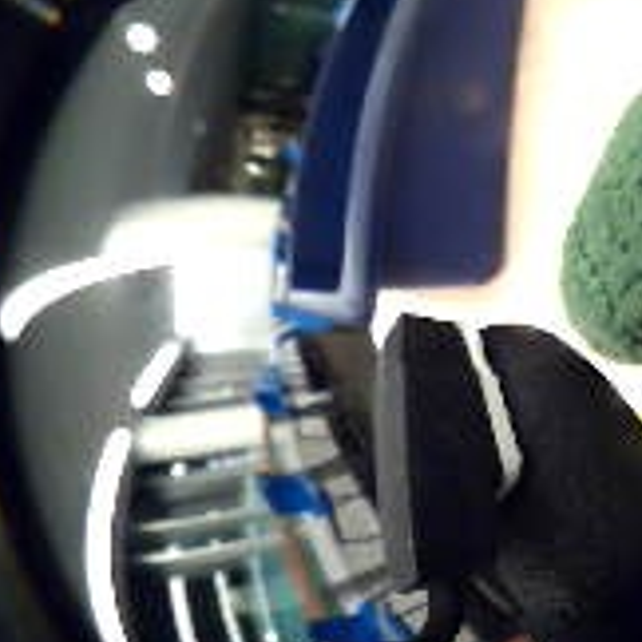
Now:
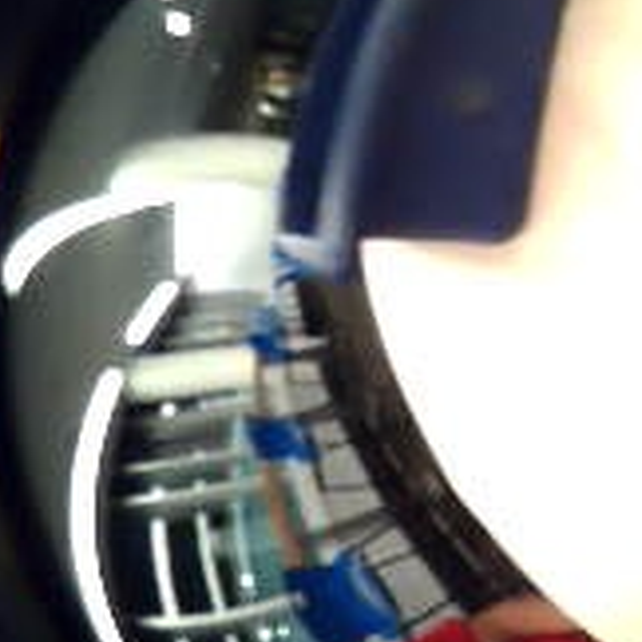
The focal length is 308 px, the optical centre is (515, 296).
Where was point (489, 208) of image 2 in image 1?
[469, 255]
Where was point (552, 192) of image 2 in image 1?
[520, 236]
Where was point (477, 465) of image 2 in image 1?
hidden
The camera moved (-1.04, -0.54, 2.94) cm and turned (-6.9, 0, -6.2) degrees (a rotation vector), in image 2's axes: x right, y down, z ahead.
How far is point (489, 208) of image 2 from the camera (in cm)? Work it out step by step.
In image 1: (469, 255)
Lens distortion: small
Without the rotation = (469, 255) rotated by (6.9, 0, 6.2) degrees = (475, 212)
Parallax in x = 475 - 489 = -14 px
Pixels from centre = 475 - 515 = -40 px
Depth = (focal length × move right - pixels from centre × move ahead) / parallax = (308 × (-1.04) - (-40) × 2.94) / (-14) = (-320.32 - (-117.6)) / (-14) = -202.72 / (-14) = 14.5 cm
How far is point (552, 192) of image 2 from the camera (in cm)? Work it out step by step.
In image 1: (520, 236)
Lens distortion: small
Without the rotation = (520, 236) rotated by (6.9, 0, 6.2) degrees = (529, 197)
Parallax in x = 529 - 552 = -23 px
Pixels from centre = 529 - 515 = 14 px
Depth = (focal length × move right - pixels from centre × move ahead) / parallax = (308 × (-1.04) - 14 × 2.94) / (-23) = (-320.32 - 41.16) / (-23) = -361.48 / (-23) = 15.7 cm
